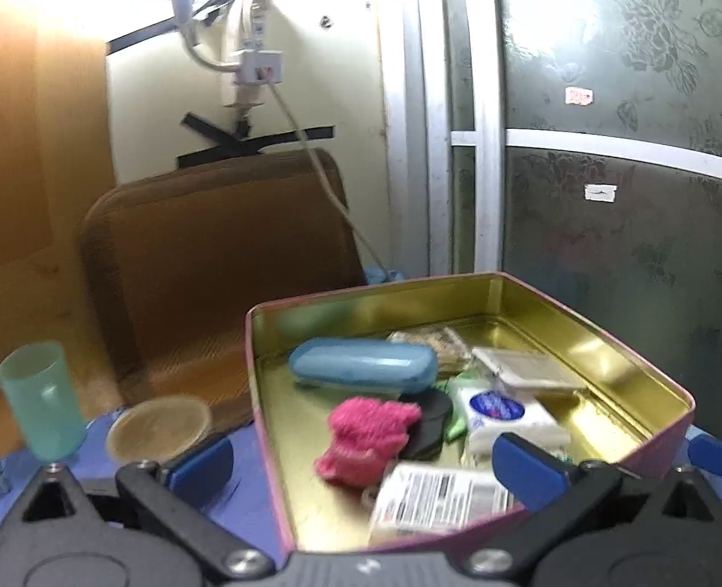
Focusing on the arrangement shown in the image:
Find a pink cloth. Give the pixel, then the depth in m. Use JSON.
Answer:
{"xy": [367, 441], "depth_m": 0.256}

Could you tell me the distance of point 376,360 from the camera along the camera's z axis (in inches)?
13.75

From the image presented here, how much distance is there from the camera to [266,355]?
43.1cm

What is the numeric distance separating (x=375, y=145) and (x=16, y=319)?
55.3 centimetres

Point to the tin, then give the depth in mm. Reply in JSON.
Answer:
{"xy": [609, 348], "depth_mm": 321}

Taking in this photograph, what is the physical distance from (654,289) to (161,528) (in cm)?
49.1

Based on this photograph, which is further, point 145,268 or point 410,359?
point 145,268

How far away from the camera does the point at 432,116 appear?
0.600 m

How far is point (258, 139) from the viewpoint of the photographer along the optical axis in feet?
1.632

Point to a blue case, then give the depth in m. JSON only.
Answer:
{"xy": [362, 364], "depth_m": 0.352}

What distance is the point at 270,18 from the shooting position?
0.462 meters

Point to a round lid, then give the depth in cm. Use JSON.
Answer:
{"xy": [159, 429], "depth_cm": 26.7}

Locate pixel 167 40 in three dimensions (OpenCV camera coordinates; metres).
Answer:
(-0.227, -0.307, 0.389)

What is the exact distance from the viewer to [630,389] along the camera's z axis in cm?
29.7

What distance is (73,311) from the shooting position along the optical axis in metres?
0.397

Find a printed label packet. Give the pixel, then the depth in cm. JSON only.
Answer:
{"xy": [437, 497], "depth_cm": 22.7}

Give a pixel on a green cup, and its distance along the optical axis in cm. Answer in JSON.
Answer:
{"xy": [42, 401], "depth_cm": 28.4}

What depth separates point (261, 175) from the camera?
1.605 ft

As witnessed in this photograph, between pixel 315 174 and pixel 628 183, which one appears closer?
pixel 628 183

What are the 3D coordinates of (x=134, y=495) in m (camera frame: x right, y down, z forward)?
(-0.048, 0.041, 0.071)

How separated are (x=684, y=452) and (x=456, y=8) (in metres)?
0.630

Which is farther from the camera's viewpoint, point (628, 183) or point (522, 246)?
point (522, 246)

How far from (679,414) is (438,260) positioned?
0.478 meters
